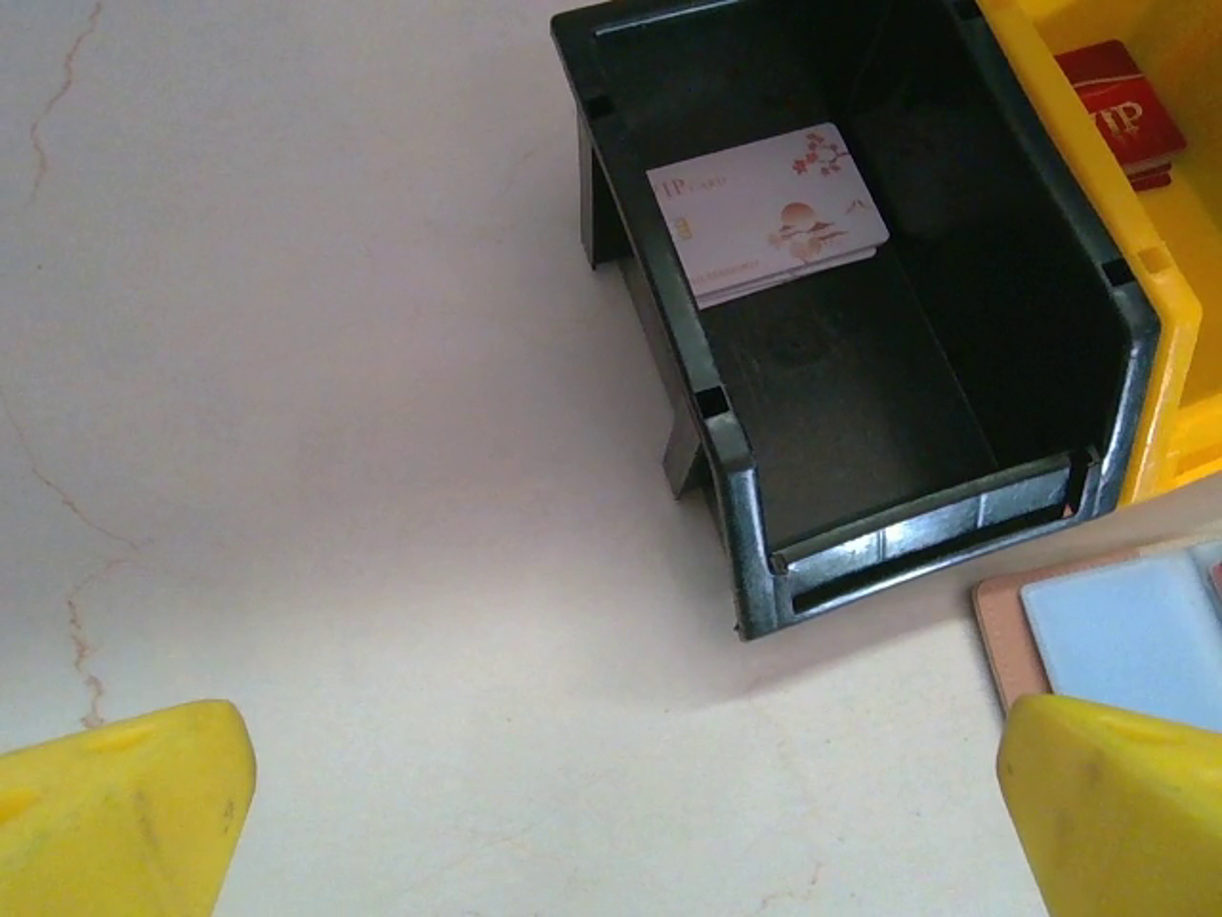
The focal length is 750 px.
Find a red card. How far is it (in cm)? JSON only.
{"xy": [1142, 138], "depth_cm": 28.2}
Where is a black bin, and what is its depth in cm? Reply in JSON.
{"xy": [905, 411], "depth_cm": 25.9}
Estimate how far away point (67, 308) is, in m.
0.270
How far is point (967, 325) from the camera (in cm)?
24.9
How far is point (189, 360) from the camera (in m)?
0.265
